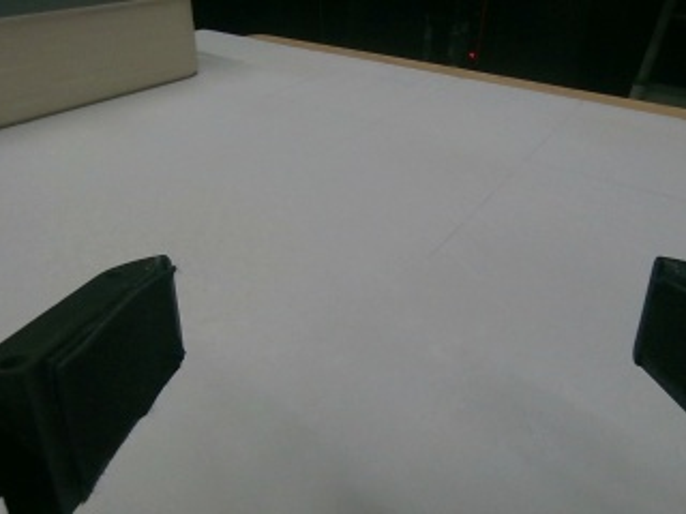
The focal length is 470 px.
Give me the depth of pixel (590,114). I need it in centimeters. 37.6
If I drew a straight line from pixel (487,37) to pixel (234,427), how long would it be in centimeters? 197.5
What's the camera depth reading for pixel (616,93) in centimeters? 144.9
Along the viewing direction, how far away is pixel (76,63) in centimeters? 38.5
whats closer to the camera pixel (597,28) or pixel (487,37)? pixel (597,28)
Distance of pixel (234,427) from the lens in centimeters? 15.1
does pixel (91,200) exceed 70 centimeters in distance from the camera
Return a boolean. False
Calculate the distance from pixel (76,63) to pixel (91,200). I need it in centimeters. 18.1
